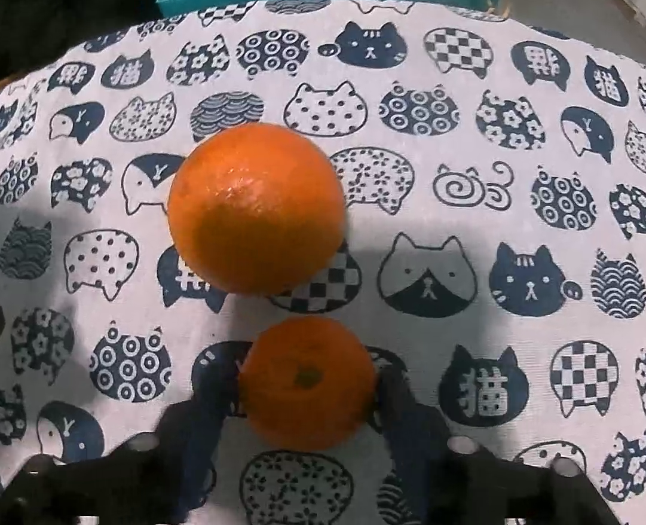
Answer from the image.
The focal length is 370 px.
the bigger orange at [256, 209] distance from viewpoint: 10.6 centimetres
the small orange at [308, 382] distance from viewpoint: 9.8 centimetres
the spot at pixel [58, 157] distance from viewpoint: 16.9 centimetres
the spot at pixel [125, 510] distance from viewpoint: 5.1 centimetres
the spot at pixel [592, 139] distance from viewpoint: 16.1 centimetres
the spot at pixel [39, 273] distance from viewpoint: 14.6 centimetres
